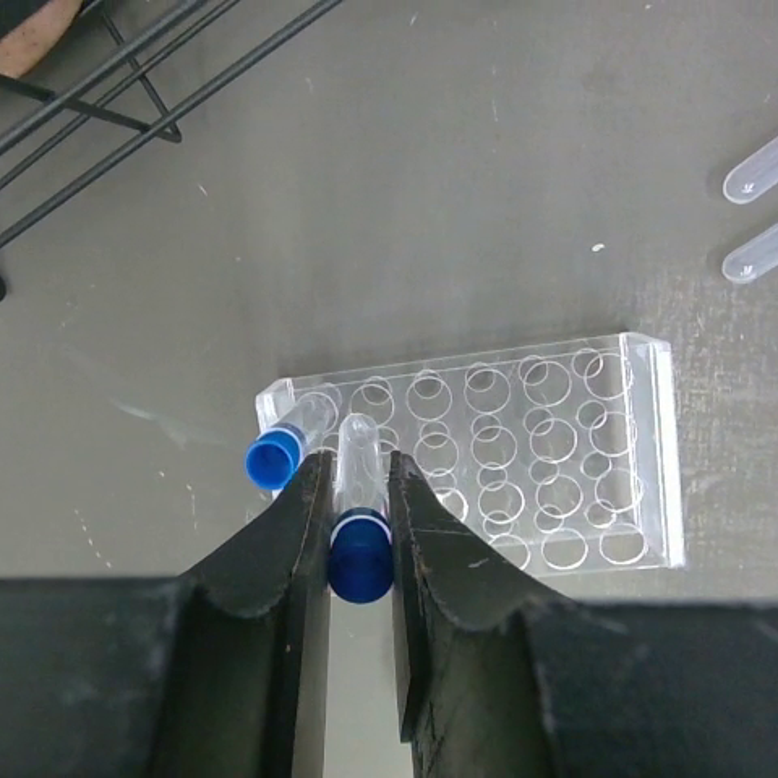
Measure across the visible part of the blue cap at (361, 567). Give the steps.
Actual size ≈ 1.7 cm
Endpoints: (361, 512), (361, 603)
Size in the image = 603 − 512 = 91 px
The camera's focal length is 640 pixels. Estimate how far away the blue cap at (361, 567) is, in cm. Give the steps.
Distance from the camera = focal length × actual size / size in the image = 640 × 1.7 / 91 = 12.0 cm
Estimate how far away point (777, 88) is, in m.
0.21
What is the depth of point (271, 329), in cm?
24.1
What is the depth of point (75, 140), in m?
0.23
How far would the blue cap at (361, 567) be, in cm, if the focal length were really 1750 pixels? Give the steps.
Distance from the camera = focal length × actual size / size in the image = 1750 × 1.7 / 91 = 32.7 cm
